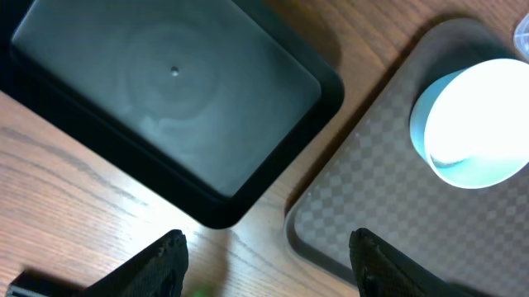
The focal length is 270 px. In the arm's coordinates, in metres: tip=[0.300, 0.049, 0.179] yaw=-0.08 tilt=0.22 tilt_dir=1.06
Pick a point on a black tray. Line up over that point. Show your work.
Black tray: at (31, 82)
Going straight down, the gripper lands at: (248, 135)
Gap right in the image ≈ -0.198 m
Gap up in the image ≈ 0.052 m
Image right, in the arm's axes = (cos(yaw), sin(yaw)) = (cos(-0.08), sin(-0.08)) = (0.997, -0.080)
Image up, in the arm's axes = (-sin(yaw), cos(yaw)) = (0.080, 0.997)
Move = gap right * image right + gap up * image up = -0.198 * (0.997, -0.080) + 0.052 * (0.080, 0.997) = (-0.193, 0.068) m
Goal = tip + move = (0.300, 0.049) + (-0.193, 0.068) = (0.107, 0.117) m
Distance to move = sqrt((-0.193)^2 + 0.068^2) = 0.205 m
Already lined up (within 0.02 m)? 0.205 >= 0.02, so no
